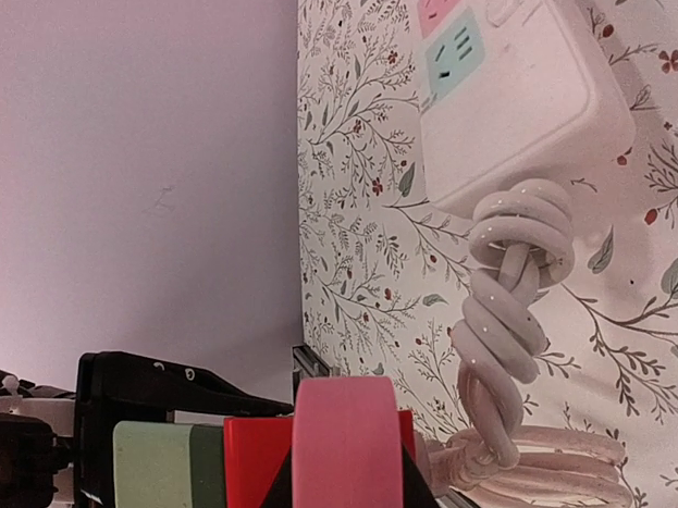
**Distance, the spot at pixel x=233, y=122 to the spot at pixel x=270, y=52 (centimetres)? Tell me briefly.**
Looks like 14.1 cm.

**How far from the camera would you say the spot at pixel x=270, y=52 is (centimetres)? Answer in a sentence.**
It's 56.0 cm away.

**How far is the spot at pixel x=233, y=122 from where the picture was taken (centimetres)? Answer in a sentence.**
I'd estimate 55.3 cm.

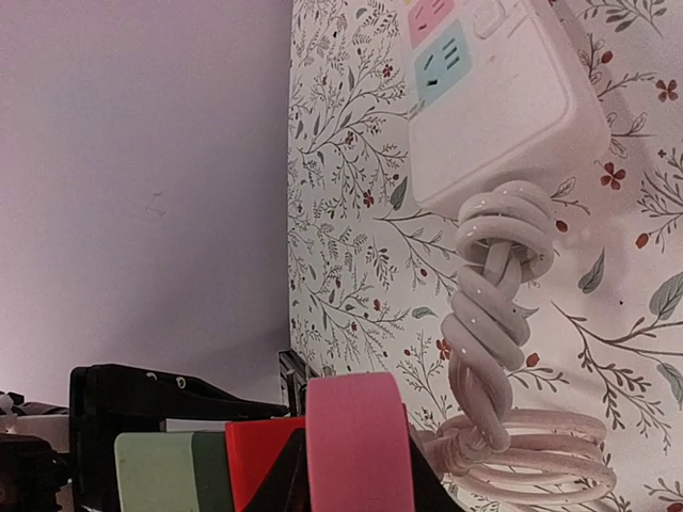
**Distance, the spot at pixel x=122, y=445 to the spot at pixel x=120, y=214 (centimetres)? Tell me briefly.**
Looks like 48.0 cm.

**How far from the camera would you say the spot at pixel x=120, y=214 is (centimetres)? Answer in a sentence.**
It's 48.3 cm away.

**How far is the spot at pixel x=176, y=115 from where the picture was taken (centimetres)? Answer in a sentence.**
I'd estimate 50.2 cm.

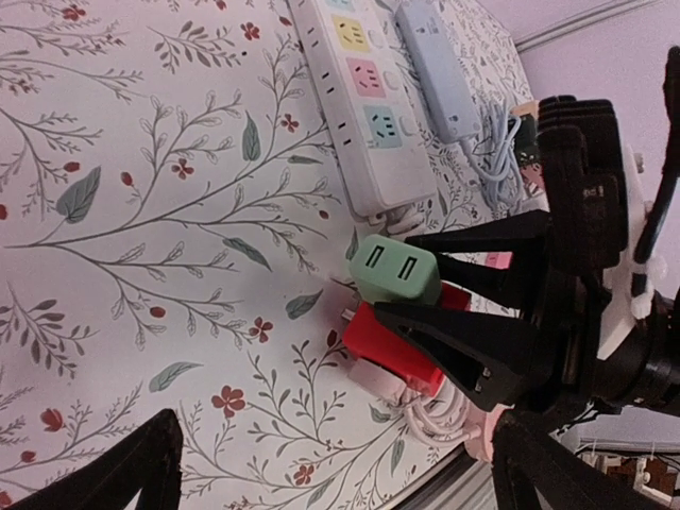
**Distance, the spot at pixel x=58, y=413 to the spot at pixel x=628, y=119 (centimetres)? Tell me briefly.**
Looks like 98.4 cm.

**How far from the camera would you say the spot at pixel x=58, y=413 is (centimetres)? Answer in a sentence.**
It's 12.6 cm away.

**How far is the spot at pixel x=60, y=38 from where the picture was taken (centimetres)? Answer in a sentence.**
I'd estimate 14.1 cm.

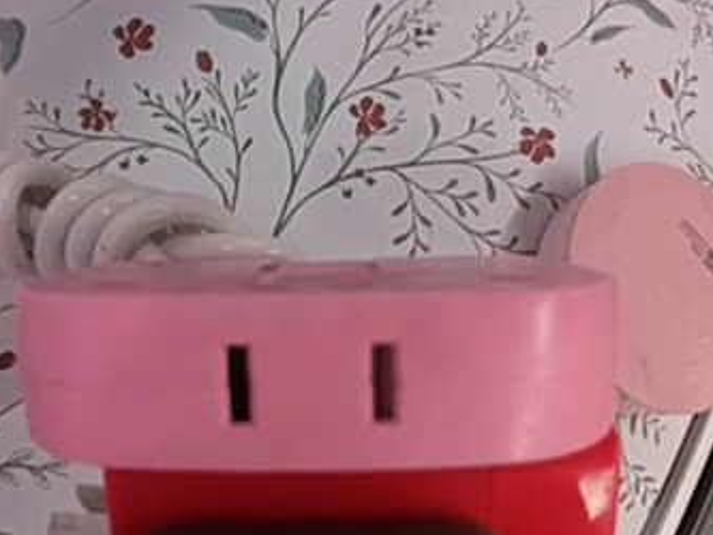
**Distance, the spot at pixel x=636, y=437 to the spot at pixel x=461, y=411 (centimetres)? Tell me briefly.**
Looks like 24.7 cm.

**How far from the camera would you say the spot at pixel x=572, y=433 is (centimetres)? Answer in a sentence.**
It's 6.4 cm away.

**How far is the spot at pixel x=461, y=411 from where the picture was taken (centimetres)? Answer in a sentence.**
I'd estimate 6.2 cm.

